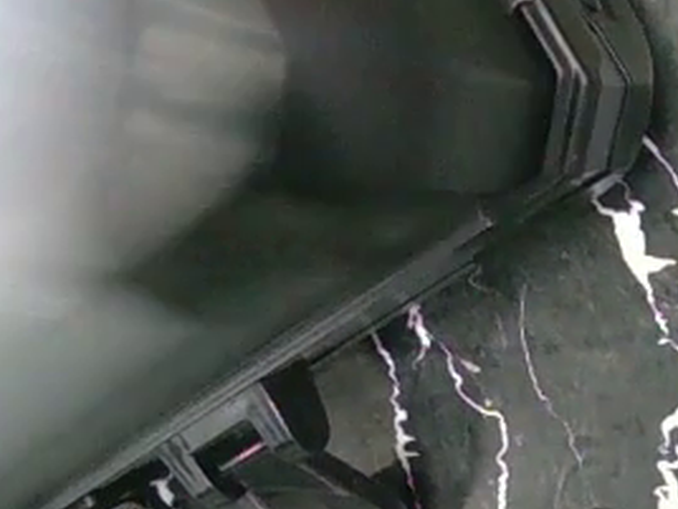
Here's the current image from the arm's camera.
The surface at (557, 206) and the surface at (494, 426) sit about 53 mm from each other.
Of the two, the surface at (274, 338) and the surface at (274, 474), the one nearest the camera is the surface at (274, 338).
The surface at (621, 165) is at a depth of 200 mm.
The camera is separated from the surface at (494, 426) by 251 mm.
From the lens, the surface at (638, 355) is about 229 mm away.
